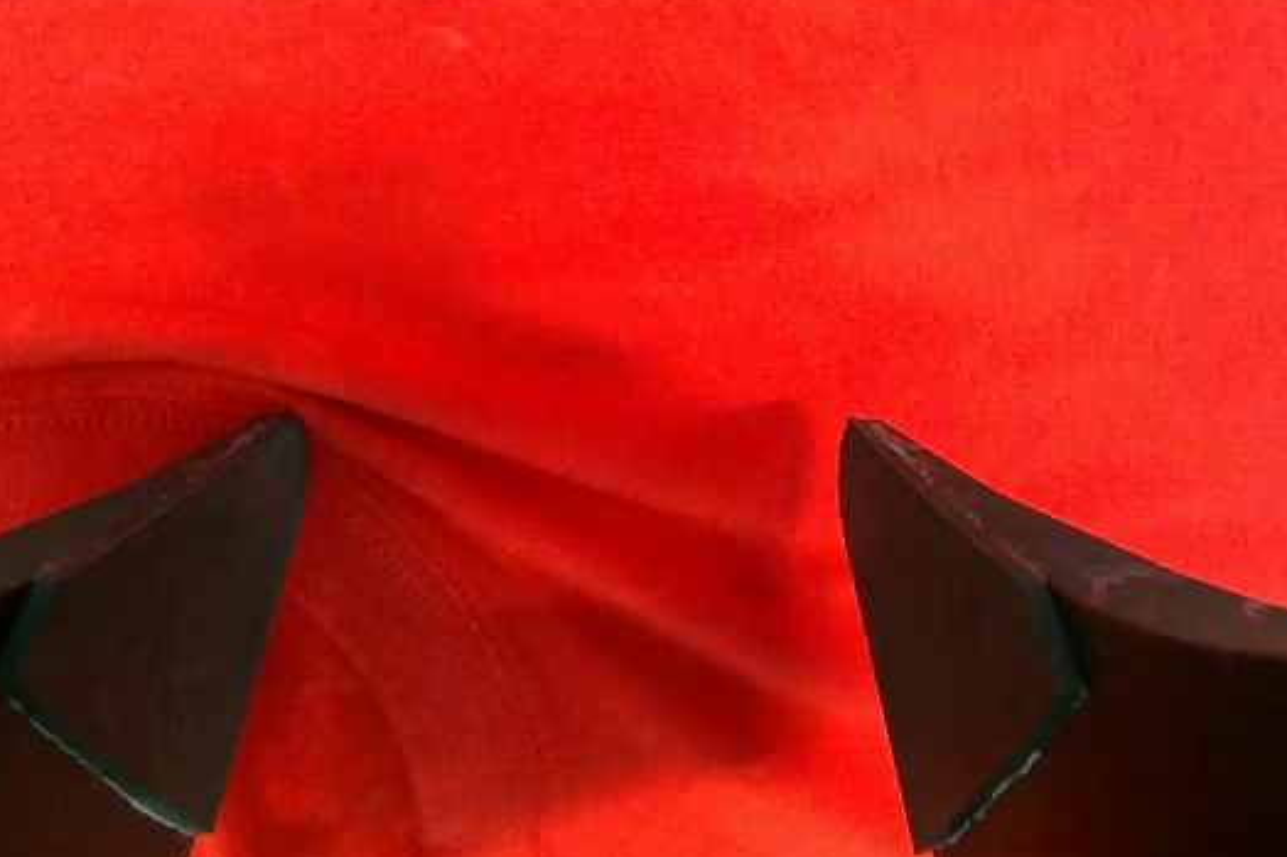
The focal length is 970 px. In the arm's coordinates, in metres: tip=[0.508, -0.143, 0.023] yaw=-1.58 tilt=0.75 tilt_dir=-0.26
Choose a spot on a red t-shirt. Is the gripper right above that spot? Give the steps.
Red t-shirt: pixel (583, 114)
Spot straight below the gripper: (565, 439)
Gap right in the image ≈ 0.002 m
Gap up in the image ≈ 0.049 m
Image right, in the arm's axes = (cos(yaw), sin(yaw)) = (cos(-1.58), sin(-1.58)) = (-0.009, -1.000)
Image up, in the arm's axes = (-sin(yaw), cos(yaw)) = (1.000, -0.009)
Move = gap right × image right + gap up × image up = 0.002 × (-0.009, -1.000) + 0.049 × (1.000, -0.009) = (0.049, -0.002) m
Target = tip + move = (0.508, -0.143) + (0.049, -0.002) = (0.557, -0.145) m
Distance to move = √(0.049² + (-0.002)²) = 0.049 m
Lined up (within 0.02 m)? 0.049 ≥ 0.02, so no
